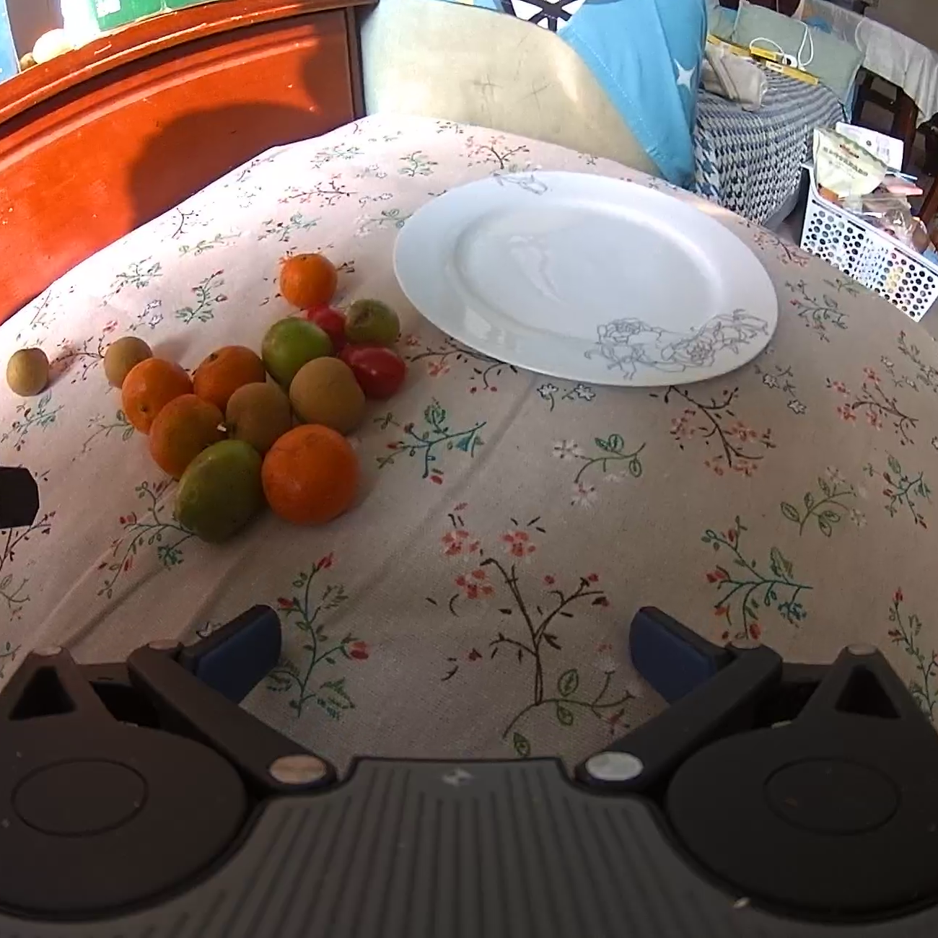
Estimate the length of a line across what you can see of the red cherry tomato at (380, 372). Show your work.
Physical size ≈ 2.3 cm
Endpoints: (363, 346), (395, 393)
Size in pixels = √((395 − 363)² + (393 − 346)²) = 57 px
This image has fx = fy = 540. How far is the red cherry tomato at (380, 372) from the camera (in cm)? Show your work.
Depth = focal length × physical size / size in pixels = 540 × 2.3 / 57 = 21.8 cm
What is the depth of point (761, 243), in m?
0.295
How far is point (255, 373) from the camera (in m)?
0.205
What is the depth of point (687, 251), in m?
0.275
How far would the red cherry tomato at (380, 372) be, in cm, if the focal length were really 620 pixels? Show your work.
Depth = focal length × physical size / size in pixels = 620 × 2.3 / 57 = 25.0 cm
